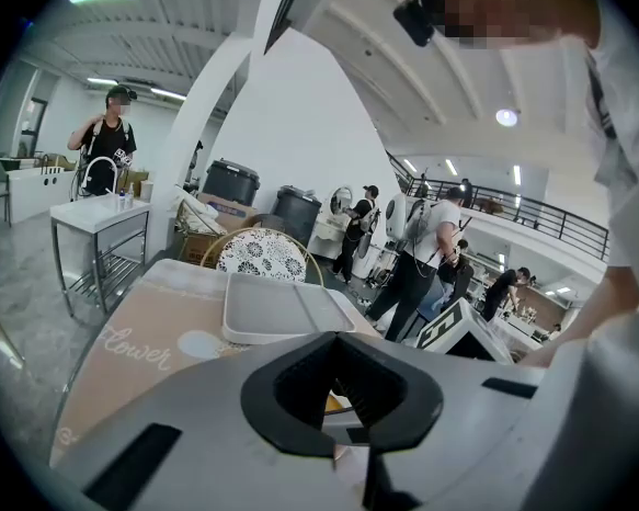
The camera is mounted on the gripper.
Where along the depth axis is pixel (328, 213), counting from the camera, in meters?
2.856
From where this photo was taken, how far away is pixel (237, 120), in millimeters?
1782
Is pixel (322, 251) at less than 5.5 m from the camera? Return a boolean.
True
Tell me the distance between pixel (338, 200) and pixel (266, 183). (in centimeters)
124.2
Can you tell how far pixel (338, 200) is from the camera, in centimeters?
284.2
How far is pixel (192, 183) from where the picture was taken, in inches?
97.3
